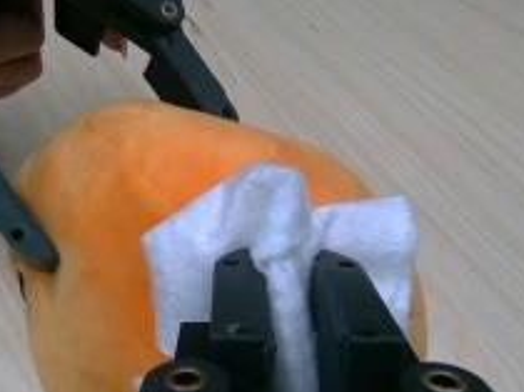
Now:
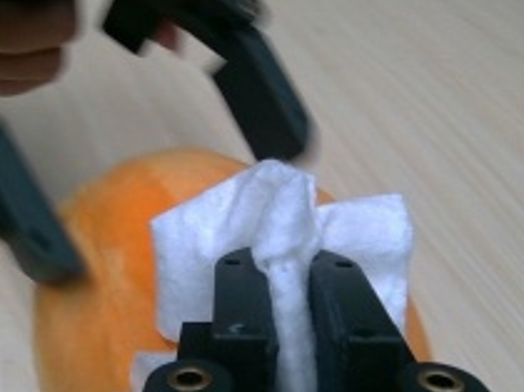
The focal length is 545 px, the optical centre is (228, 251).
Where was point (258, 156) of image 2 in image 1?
moved
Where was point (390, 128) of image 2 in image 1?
[392, 117]
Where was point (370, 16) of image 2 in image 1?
[363, 8]
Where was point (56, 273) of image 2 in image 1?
moved
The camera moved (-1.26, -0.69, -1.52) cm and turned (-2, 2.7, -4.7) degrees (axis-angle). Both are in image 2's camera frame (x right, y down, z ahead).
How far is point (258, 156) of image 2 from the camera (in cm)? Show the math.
In image 1: it moved, so can't triangulate
Depth by eye ≈ 17.7 cm
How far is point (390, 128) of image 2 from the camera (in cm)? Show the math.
In image 1: (392, 117)
Lens distortion: small
Without the rotation = (392, 117) rotated by (2, -2.7, 4.7) degrees = (377, 111)
Shift in y = 111 − 128 = -17 px
Pixels from centre = 111 − 251 = -140 px
Depth = (focal length × move down − pixels from centre × move ahead) / shift = (545 × (-0.69) − (-140) × (-1.52)) / (-17) = (-376.05 − 212.8) / (-17) = -588.85 / (-17) = 34.6 cm
